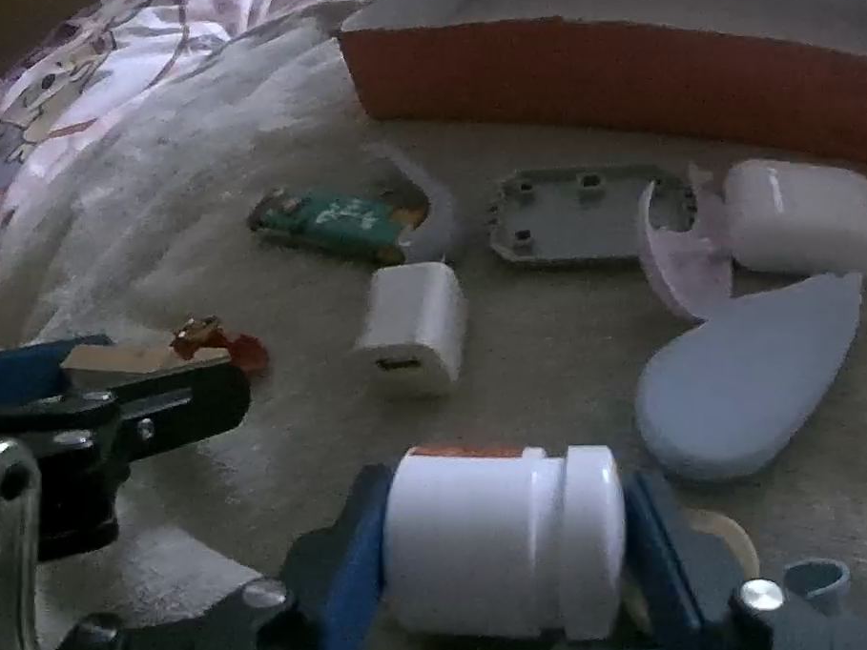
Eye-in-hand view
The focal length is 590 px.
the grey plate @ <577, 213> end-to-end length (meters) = 0.071
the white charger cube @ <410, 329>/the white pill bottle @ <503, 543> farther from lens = white charger cube
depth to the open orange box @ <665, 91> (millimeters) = 196
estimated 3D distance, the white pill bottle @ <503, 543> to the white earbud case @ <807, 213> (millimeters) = 134
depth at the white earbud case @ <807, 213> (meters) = 0.159
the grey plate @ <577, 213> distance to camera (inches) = 7.7
